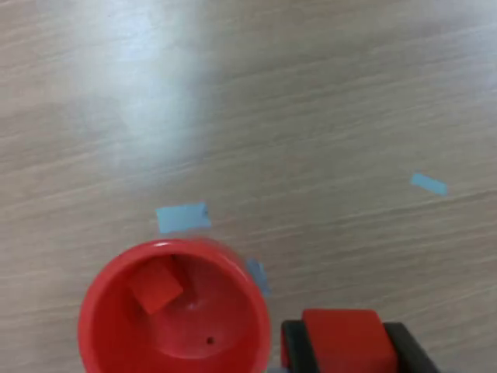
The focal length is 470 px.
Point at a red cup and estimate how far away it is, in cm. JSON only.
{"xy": [176, 306], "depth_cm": 30.4}
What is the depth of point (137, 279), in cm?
27.4
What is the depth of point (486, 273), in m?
0.308
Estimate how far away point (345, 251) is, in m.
0.308
